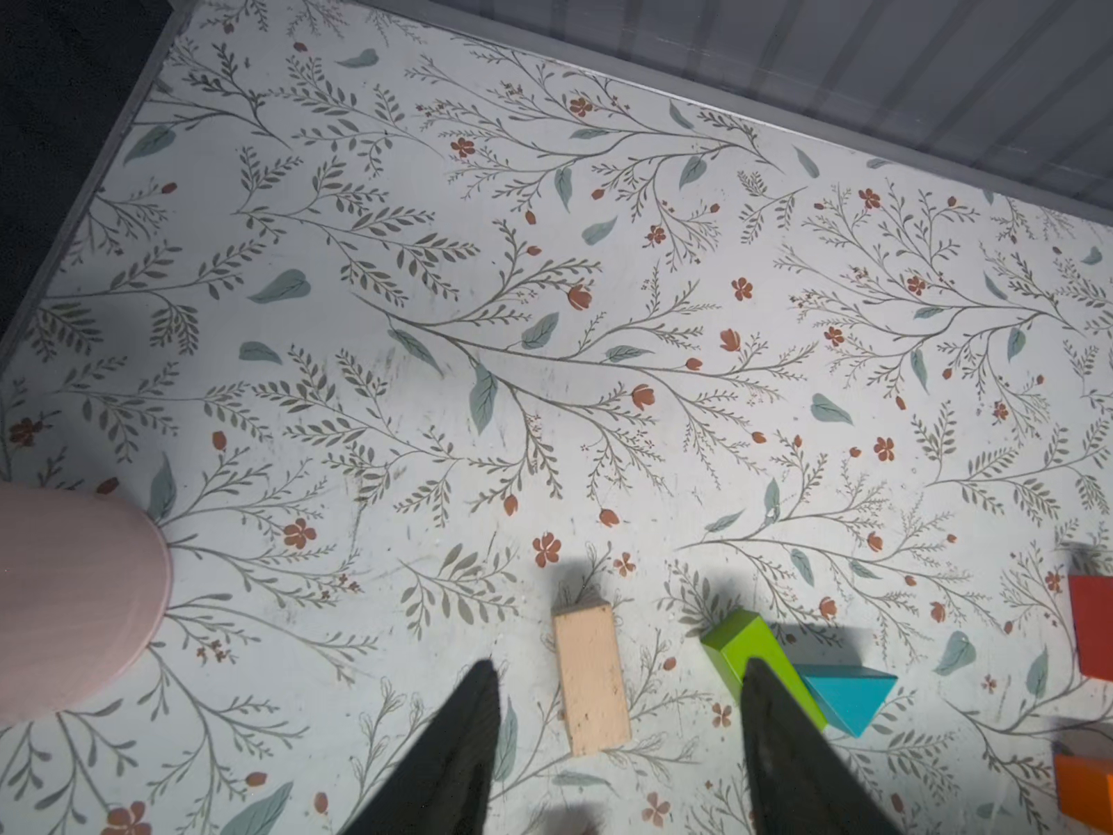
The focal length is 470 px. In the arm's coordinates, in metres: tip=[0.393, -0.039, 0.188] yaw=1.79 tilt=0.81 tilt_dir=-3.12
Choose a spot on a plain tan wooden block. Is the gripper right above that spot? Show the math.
Plain tan wooden block: at (586, 630)
Going straight down, the gripper lands at: (560, 624)
Offset right in the picture ≈ 0.013 m
Offset up in the picture ≈ -0.003 m
Picture right, in the arm's axes = (cos(yaw), sin(yaw)) = (cos(1.79), sin(1.79)) = (-0.217, 0.976)
Picture up, in the arm's axes = (-sin(yaw), cos(yaw)) = (-0.976, -0.217)
Move = offset right * picture right + offset up * picture up = 0.013 * (-0.217, 0.976) + (-0.003) * (-0.976, -0.217) = (0.000, 0.013) m
Goal = tip + move = (0.393, -0.039) + (0.000, 0.013) = (0.393, -0.026) m
Distance to move = sqrt(0.000^2 + 0.013^2) = 0.013 m
Lined up (within 0.02 m)? 0.013 < 0.02, so yes
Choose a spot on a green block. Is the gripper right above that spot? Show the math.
Green block: at (739, 639)
Going straight down, the gripper lands at: (560, 624)
Offset right in the picture ≈ 0.091 m
Offset up in the picture ≈ -0.009 m
Picture right, in the arm's axes = (cos(yaw), sin(yaw)) = (cos(1.79), sin(1.79)) = (-0.217, 0.976)
Picture up, in the arm's axes = (-sin(yaw), cos(yaw)) = (-0.976, -0.217)
Move = offset right * picture right + offset up * picture up = 0.091 * (-0.217, 0.976) + (-0.009) * (-0.976, -0.217) = (-0.011, 0.091) m
Goal = tip + move = (0.393, -0.039) + (-0.011, 0.091) = (0.382, 0.052) m
Distance to move = sqrt((-0.011)^2 + 0.091^2) = 0.092 m
Lined up (within 0.02 m)? 0.092 >= 0.02, so no
